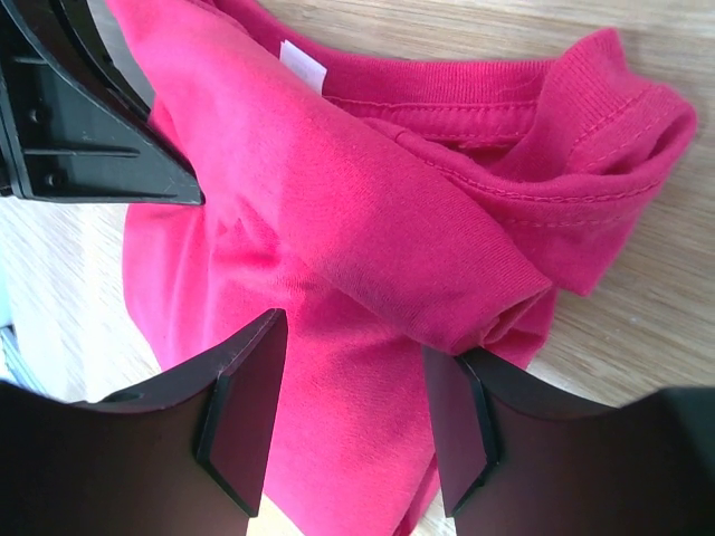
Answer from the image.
(1) is the spot at pixel (188,199) more distant from the lens than the spot at pixel (21,271)
[a] No
[b] Yes
Solution: [a] No
(2) Estimate the distance from the camera to the spot at pixel (419,302).
[a] 209 mm
[b] 108 mm
Solution: [b] 108 mm
(3) How far from the spot at pixel (188,199) is the spot at pixel (172,248)?
[a] 49 mm
[b] 94 mm
[c] 25 mm
[d] 13 mm
Solution: [c] 25 mm
(4) does the spot at pixel (298,350) sit further than 300 mm away from the lens
[a] No
[b] Yes
Solution: [a] No
(5) what's the real distance the spot at pixel (250,67) to the spot at pixel (419,302)
[a] 89 mm
[b] 56 mm
Solution: [a] 89 mm
(6) Along the viewing direction, how far away is the spot at pixel (172,248)?
[a] 111 mm
[b] 212 mm
Solution: [b] 212 mm
(7) How far is the spot at pixel (21,271) to the spot at pixel (130,101)?
[a] 450 mm
[b] 288 mm
Solution: [a] 450 mm
